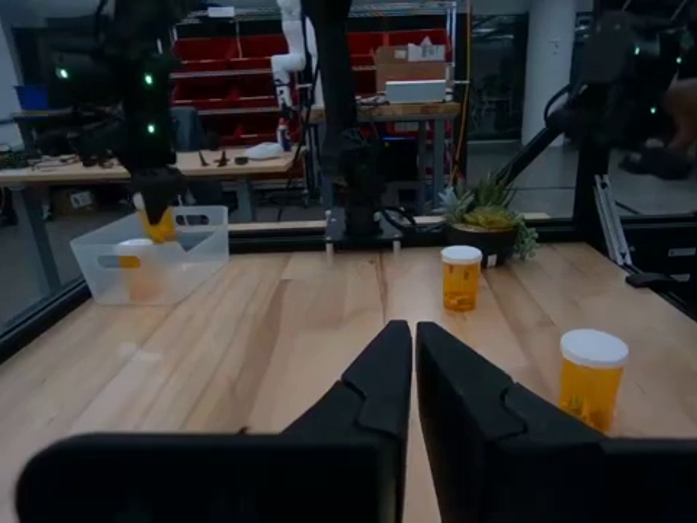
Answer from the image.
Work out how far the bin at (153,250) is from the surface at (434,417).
around 56.5 centimetres
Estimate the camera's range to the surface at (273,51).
around 352.1 centimetres
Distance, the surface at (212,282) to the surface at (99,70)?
around 28.7 centimetres
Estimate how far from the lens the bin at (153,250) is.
around 58.8 centimetres
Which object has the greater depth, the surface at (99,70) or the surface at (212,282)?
the surface at (212,282)
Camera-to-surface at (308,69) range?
around 226.9 centimetres
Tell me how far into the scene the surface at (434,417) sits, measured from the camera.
around 8.5 centimetres
